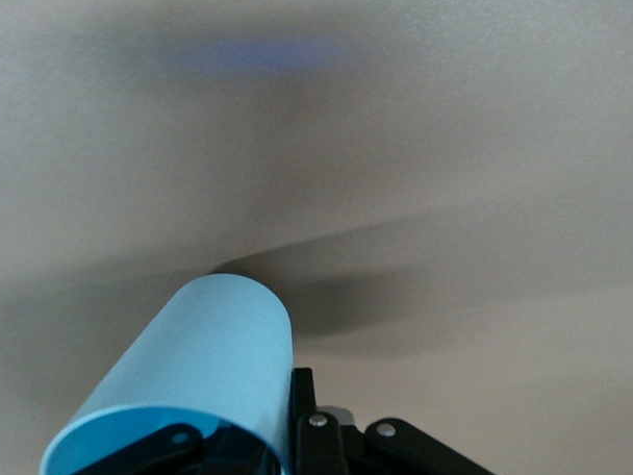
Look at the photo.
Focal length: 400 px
(1) Depth check: which is nearer the camera, the spot at (x=195, y=44) or the spot at (x=461, y=290)?
Solution: The spot at (x=195, y=44).
(2) Depth of the cup at pixel (x=201, y=365) from the viewer?
Solution: Approximately 12.5 cm.
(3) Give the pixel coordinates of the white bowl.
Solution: I can't spot any white bowl.
(4) In three-dimensional space, how far apart are the spot at (x=371, y=81) and the spot at (x=108, y=434)?
Solution: Approximately 16.0 cm.
